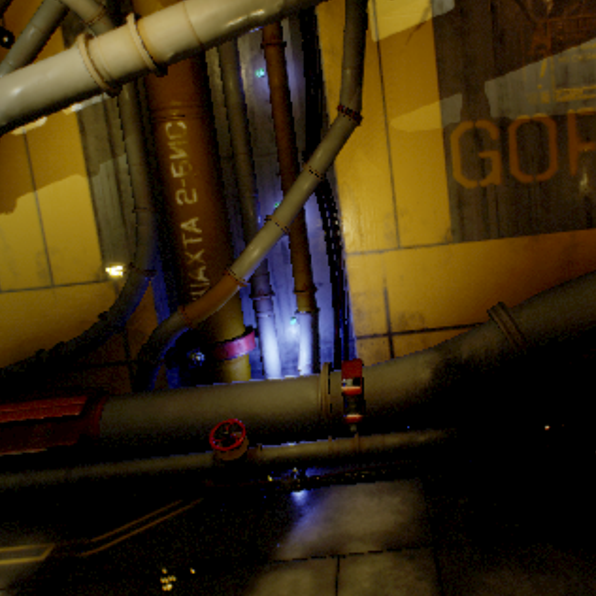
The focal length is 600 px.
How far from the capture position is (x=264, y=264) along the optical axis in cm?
761

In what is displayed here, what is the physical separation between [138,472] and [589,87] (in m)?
6.52

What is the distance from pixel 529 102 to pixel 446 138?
1060 millimetres

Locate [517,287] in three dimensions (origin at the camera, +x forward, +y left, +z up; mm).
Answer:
(7201, -2737, 145)

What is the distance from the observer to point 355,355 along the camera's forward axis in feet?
26.5

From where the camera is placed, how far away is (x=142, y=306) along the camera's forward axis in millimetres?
7806

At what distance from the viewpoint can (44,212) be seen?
25.3ft

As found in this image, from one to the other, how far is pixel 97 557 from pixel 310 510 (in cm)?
181

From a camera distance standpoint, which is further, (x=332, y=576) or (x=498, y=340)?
(x=498, y=340)

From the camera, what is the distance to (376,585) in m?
4.45

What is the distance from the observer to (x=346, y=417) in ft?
20.1

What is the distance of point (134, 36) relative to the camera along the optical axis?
19.3ft

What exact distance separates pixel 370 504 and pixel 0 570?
3.14 m

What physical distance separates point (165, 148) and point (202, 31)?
1.62m

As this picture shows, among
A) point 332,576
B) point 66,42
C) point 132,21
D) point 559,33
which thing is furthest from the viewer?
point 66,42

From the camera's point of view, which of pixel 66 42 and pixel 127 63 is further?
pixel 66 42

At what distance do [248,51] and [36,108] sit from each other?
2.57 metres

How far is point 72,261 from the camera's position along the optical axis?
25.6 ft

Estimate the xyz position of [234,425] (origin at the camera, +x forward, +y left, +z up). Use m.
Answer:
(6.60, 0.63, -1.32)

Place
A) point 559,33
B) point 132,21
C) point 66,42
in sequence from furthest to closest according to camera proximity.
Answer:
point 66,42
point 559,33
point 132,21

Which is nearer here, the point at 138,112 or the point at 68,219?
the point at 138,112

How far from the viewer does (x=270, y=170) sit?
7712mm

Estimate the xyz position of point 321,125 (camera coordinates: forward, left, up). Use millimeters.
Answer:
(7491, -326, 2197)
